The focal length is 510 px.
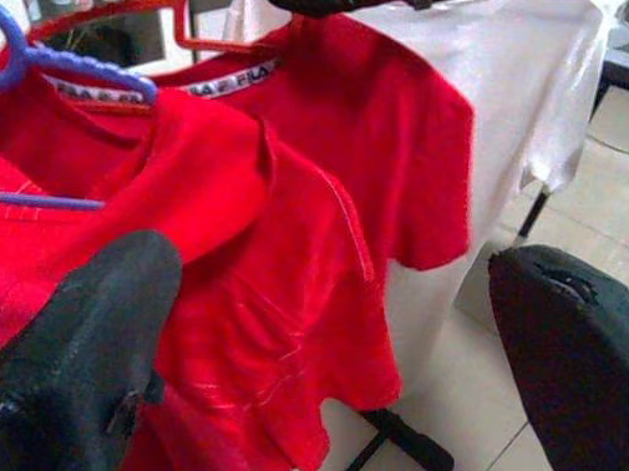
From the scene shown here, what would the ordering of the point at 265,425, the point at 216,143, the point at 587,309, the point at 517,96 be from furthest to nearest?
the point at 517,96 → the point at 265,425 → the point at 216,143 → the point at 587,309

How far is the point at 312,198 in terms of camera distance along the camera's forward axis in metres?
0.246

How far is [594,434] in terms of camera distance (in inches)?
2.85

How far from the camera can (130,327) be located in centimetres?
7.6

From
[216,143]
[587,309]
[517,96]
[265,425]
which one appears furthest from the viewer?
[517,96]

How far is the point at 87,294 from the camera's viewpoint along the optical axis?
0.232ft

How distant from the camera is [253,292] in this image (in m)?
0.268

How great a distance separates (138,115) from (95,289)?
228 mm

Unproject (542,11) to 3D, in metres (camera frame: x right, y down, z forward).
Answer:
(0.219, -0.215, 0.488)

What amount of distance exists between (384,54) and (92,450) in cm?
30.1

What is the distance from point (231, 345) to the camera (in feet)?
0.911

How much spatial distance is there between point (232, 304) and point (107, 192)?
8.7 cm

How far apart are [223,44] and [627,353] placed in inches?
10.76

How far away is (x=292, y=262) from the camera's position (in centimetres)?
26.1

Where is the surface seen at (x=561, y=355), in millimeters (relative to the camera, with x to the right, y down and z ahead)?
(37, 18, 79)

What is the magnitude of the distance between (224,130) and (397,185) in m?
0.172

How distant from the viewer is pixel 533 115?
57.3 cm

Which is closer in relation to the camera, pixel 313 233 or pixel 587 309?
pixel 587 309

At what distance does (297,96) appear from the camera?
329 mm

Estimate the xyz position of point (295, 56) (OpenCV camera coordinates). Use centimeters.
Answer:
(-1.2, -11.4, 31.9)

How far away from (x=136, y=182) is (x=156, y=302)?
133mm
